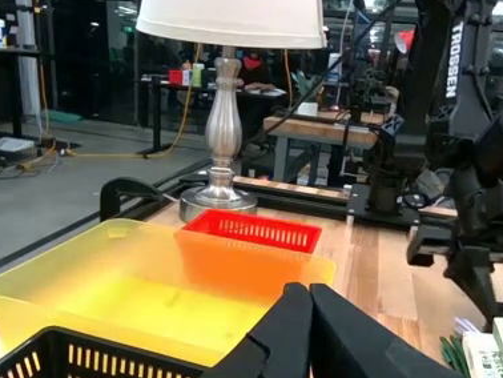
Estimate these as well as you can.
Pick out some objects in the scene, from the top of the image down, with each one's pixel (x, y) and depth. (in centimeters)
- wooden workbench: [310, 132], 200.6 cm
- red plastic basket: [232, 225], 57.9 cm

